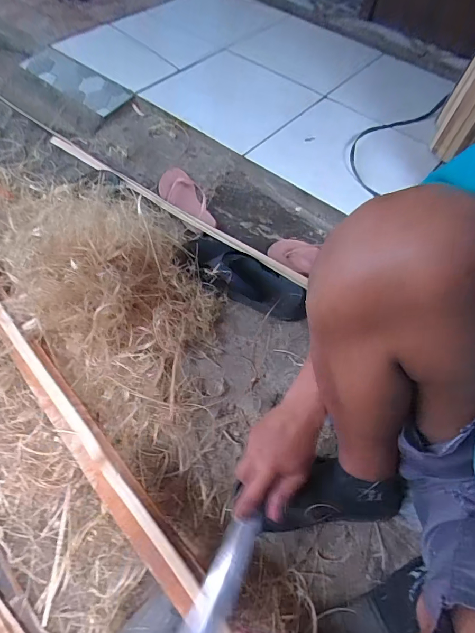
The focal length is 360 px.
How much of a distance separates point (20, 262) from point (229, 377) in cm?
42.1

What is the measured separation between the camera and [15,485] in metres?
0.538

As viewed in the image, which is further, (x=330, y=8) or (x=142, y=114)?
(x=330, y=8)

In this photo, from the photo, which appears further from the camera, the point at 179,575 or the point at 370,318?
the point at 179,575

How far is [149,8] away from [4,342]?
121.0cm

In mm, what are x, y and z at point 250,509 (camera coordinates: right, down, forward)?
(17, 246, 461)

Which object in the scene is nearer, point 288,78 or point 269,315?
point 269,315

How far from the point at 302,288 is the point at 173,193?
407 millimetres

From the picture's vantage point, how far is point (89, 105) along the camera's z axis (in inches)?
40.78

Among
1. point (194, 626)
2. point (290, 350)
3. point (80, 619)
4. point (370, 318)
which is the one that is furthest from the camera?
point (290, 350)

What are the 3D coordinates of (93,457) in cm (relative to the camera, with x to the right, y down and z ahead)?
(-20.8, 20.3, 52.1)

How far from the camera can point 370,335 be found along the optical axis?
0.818 ft

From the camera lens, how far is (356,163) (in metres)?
1.015

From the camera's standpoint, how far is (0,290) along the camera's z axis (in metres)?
0.691

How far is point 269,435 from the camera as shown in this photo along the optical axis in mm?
474

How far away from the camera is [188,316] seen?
708 mm

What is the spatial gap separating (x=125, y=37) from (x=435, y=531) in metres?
1.599

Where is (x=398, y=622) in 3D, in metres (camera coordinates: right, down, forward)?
(0.199, 0.377, 0.446)

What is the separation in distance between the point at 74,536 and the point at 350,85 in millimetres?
1387

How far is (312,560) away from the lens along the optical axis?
542 millimetres

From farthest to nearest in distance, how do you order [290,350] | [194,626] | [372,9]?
[372,9] > [290,350] > [194,626]

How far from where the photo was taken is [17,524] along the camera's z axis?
21.06 inches

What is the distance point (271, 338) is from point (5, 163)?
0.826 metres
